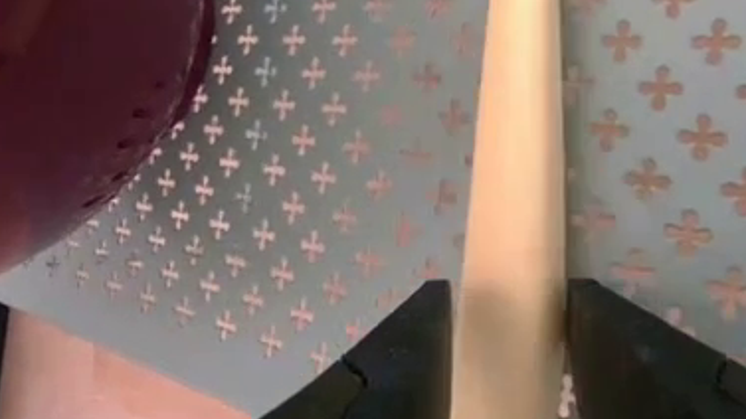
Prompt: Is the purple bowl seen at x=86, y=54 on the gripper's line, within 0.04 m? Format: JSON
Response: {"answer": false}

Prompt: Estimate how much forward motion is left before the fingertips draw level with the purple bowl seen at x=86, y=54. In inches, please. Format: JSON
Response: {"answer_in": 0.5}

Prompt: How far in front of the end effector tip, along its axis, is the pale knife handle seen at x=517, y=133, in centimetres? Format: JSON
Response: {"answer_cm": 1.0}

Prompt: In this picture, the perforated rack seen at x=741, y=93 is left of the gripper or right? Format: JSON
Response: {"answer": "right"}

